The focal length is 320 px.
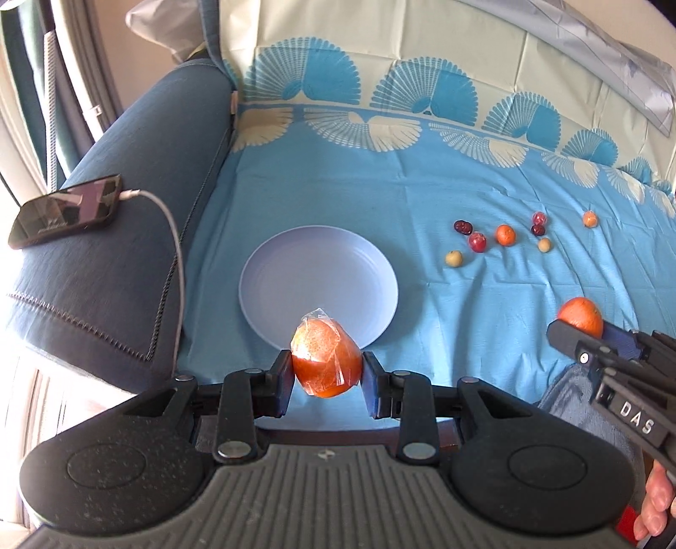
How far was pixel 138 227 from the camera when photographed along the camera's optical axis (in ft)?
0.991

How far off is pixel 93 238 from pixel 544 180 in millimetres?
873

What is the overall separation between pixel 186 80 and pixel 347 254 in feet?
1.601

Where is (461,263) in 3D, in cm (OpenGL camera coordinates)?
(20.4, 2.9, -45.5)

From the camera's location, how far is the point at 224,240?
0.439 m

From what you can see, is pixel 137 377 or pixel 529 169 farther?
pixel 529 169

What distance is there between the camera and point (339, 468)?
5.5 centimetres

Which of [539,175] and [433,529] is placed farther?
[539,175]

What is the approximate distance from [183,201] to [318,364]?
0.372m

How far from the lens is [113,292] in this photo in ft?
0.849

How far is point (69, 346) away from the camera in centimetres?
20.5

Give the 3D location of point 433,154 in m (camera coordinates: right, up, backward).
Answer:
(0.226, 0.277, -0.616)

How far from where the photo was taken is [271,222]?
476mm

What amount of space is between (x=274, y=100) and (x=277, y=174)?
0.760 ft

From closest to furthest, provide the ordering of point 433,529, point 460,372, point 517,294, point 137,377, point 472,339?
point 433,529
point 137,377
point 460,372
point 472,339
point 517,294

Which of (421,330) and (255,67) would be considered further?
(255,67)

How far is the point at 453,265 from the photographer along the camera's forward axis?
447 mm

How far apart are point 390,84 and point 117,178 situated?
0.608 m

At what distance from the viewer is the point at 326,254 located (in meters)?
0.442

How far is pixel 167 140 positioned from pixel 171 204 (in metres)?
0.110

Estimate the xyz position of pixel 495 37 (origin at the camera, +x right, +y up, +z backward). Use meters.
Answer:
(0.399, 0.588, -0.500)

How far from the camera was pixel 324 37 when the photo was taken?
531 mm

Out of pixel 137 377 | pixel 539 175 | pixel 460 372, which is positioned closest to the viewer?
pixel 137 377
